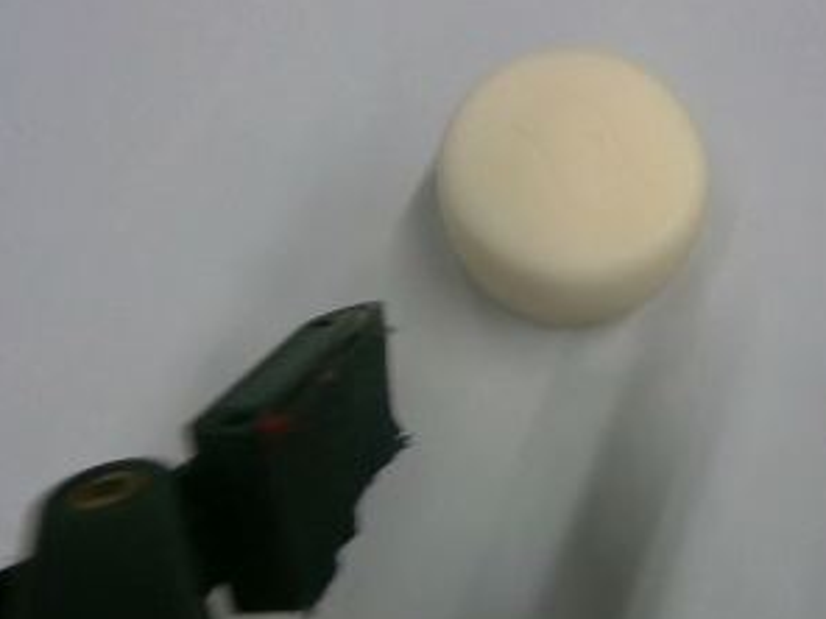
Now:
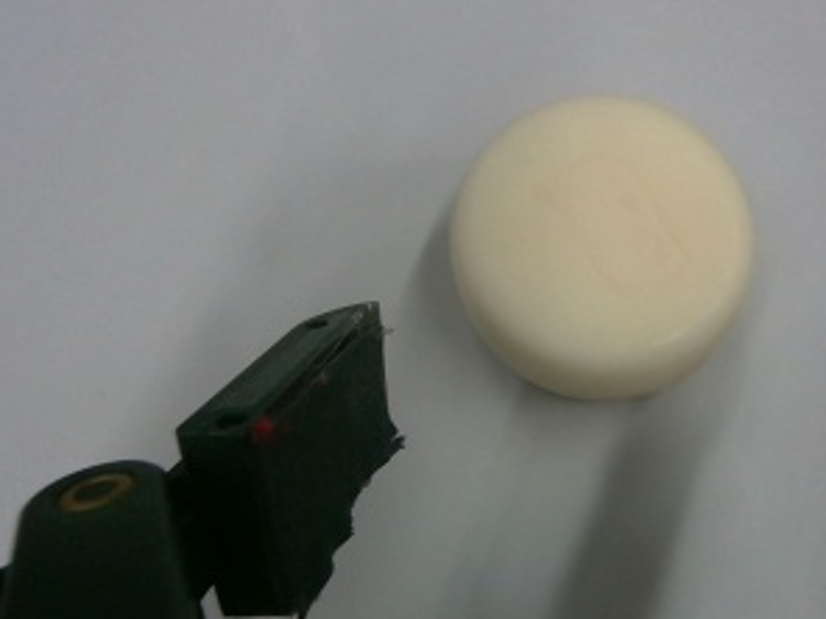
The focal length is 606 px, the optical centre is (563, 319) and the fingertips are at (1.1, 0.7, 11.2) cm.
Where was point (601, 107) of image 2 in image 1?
[579, 59]
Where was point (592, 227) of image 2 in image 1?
[565, 159]
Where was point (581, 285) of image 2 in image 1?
[552, 209]
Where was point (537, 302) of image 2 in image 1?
[513, 222]
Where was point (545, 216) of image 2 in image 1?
[523, 148]
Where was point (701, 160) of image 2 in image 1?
[666, 109]
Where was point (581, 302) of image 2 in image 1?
[552, 223]
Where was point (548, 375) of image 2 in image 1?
[529, 297]
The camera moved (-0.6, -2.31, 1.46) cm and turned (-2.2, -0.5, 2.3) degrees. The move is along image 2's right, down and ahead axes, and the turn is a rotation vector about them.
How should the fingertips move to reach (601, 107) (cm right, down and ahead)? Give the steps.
In image 1: (579, 59)
Lens distortion: small
With the camera's turn undone = (579, 59) rotated by (2.2, 0.5, -2.3) degrees = (574, 30)
Shift in y = 30 - 107 = -77 px
Pixels from centre = 30 - 319 = -289 px
Depth = (focal length * move down - pixels from centre * move ahead) / shift = (606 * (-2.31) - (-289) * 1.46) / (-77) = (-1399.86 - (-421.94)) / (-77) = -977.92 / (-77) = 12.7 cm
Right of the camera = (x - centre x) * depth / focal length = (601 - 563) * 12.7 / 606 = 0.8 cm
Down from the camera = (y - centre y) * depth / focal length = (107 - 319) * 12.7 / 606 = -4.4 cm
Offset = (right, down, depth) - fingertips = (0.8, -4.4, 12.7) - (1.1, 0.7, 11.2) = (-0.3, -5.1, 1.5) cm
Between the fingers? no
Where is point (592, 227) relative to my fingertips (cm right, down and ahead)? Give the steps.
In image 1: (565, 159)
Lens distortion: small
With the camera's turn undone = (565, 159) rotated by (2.2, 0.5, -2.3) degrees = (563, 134)
Shift in y = 134 - 227 = -93 px
Pixels from centre = 134 - 319 = -185 px
Depth = (focal length * move down - pixels from centre * move ahead) / shift = (606 * (-2.31) - (-185) * 1.46) / (-93) = (-1399.86 - (-270.1)) / (-93) = -1129.76 / (-93) = 12.1 cm
Right of the camera = (x - centre x) * depth / focal length = (592 - 563) * 12.1 / 606 = 0.6 cm
Down from the camera = (y - centre y) * depth / focal length = (227 - 319) * 12.1 / 606 = -1.8 cm
Offset = (right, down, depth) - fingertips = (0.6, -1.8, 12.1) - (1.1, 0.7, 11.2) = (-0.5, -2.5, 0.9) cm
Between the fingers? no
